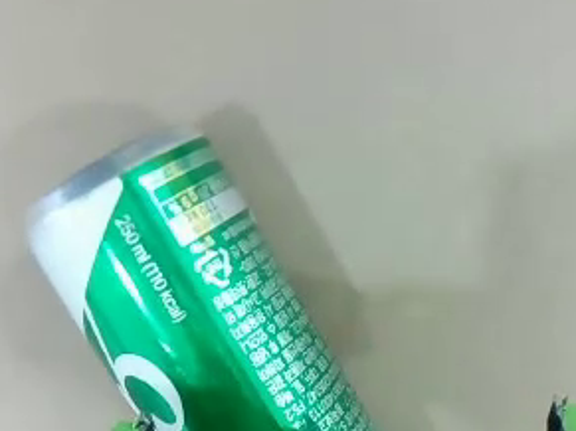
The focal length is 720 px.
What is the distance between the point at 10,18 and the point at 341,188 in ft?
0.372

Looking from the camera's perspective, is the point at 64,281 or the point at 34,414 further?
the point at 34,414

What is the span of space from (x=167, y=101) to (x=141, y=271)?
2.61 inches

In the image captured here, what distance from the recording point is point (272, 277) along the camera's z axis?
170 millimetres

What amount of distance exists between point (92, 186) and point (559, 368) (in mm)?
138

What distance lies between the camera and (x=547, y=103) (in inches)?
7.30

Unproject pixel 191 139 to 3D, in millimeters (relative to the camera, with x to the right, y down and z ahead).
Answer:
(-22, -17, 166)

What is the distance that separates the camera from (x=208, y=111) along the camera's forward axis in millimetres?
203

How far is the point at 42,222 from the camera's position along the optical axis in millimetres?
162

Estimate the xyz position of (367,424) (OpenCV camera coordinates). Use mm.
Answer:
(19, 52, 178)

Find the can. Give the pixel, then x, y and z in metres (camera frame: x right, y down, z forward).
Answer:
(242, 382), at (-0.010, 0.037, 0.159)

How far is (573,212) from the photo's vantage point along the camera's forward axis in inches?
7.47

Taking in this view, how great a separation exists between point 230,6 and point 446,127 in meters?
0.068

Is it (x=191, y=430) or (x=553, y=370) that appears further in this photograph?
(x=553, y=370)

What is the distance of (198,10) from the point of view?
198 millimetres

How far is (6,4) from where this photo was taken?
0.683ft

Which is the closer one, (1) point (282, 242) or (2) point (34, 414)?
(1) point (282, 242)

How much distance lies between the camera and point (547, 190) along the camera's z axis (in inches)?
7.48
